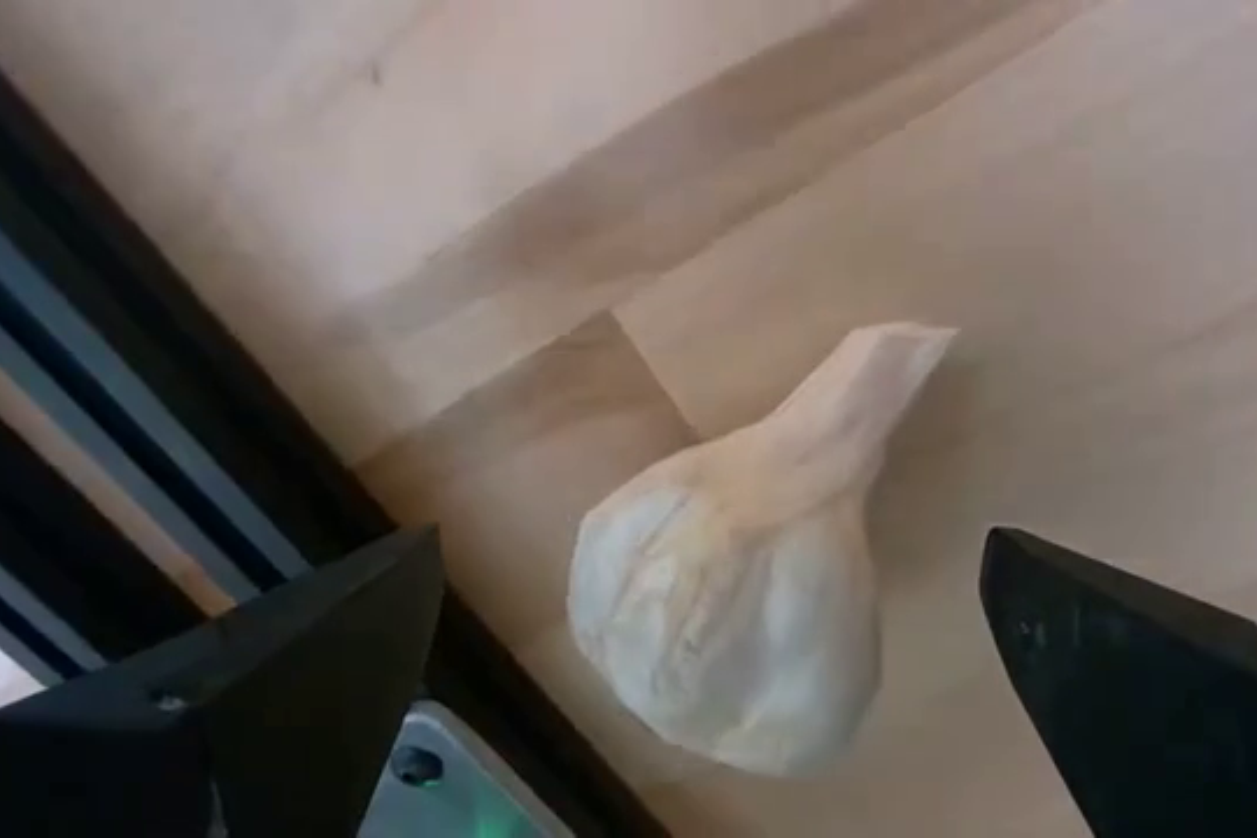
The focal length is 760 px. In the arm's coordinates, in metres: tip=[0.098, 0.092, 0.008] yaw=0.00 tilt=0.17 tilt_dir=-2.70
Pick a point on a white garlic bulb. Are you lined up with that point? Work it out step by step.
White garlic bulb: at (739, 594)
Where the gripper would land: (721, 558)
Gap right in the picture ≈ 0.003 m
Gap up in the picture ≈ 0.005 m (measured parallel to the ground, though from here the point appears below the landing spot)
Picture right, in the arm's axes = (cos(yaw), sin(yaw)) = (cos(0.00), sin(0.00)) = (1.000, 0.000)
Picture up, in the arm's axes = (-sin(yaw), cos(yaw)) = (0.000, 1.000)
Move = gap right * picture right + gap up * picture up = 0.003 * (1.000, 0.000) + 0.005 * (0.000, 1.000) = (0.003, 0.005) m
Goal = tip + move = (0.098, 0.092) + (0.003, 0.005) = (0.101, 0.097) m
Distance to move = sqrt(0.003^2 + 0.005^2) = 0.006 m
Lined up (within 0.02 m)? 0.006 < 0.02, so yes
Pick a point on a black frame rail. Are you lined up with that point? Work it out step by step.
Black frame rail: at (108, 396)
Where the gripper would land: (721, 558)
Gap right in the picture ≈ -0.101 m
Gap up in the picture ≈ 0.017 m
Picture right, in the arm's axes = (cos(yaw), sin(yaw)) = (cos(0.00), sin(0.00)) = (1.000, 0.000)
Picture up, in the arm's axes = (-sin(yaw), cos(yaw)) = (0.000, 1.000)
Move = gap right * picture right + gap up * picture up = -0.101 * (1.000, 0.000) + 0.017 * (0.000, 1.000) = (-0.101, 0.017) m
Goal = tip + move = (0.098, 0.092) + (-0.101, 0.017) = (-0.003, 0.109) m
Distance to move = sqrt((-0.101)^2 + 0.017^2) = 0.102 m
Lined up (within 0.02 m)? 0.102 >= 0.02, so no
